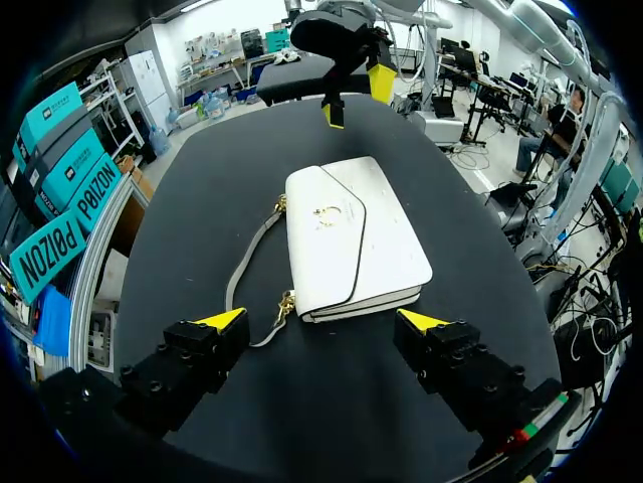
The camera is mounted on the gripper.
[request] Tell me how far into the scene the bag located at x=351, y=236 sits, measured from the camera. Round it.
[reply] 22 cm
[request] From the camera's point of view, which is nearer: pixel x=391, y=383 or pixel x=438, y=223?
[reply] pixel x=391, y=383
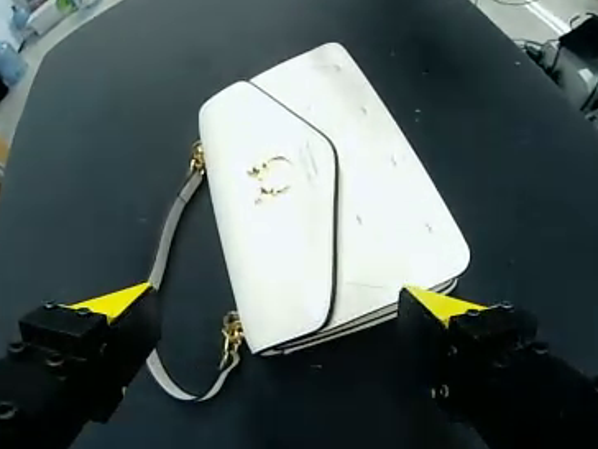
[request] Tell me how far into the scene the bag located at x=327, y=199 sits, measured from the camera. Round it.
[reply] 21 cm
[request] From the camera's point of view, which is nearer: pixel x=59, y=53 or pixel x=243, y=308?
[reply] pixel x=243, y=308
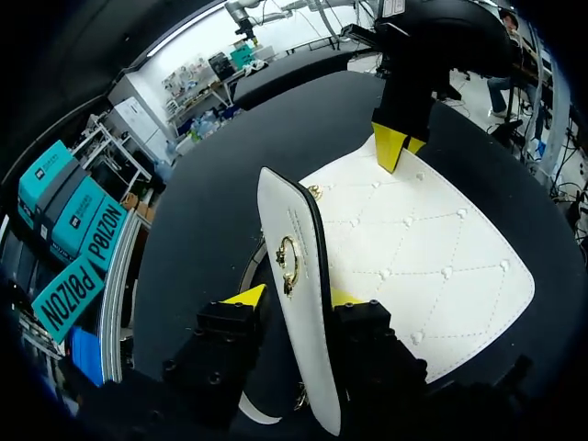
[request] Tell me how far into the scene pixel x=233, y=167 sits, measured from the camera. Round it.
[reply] 37 cm
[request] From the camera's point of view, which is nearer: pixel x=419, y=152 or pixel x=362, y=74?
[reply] pixel x=419, y=152
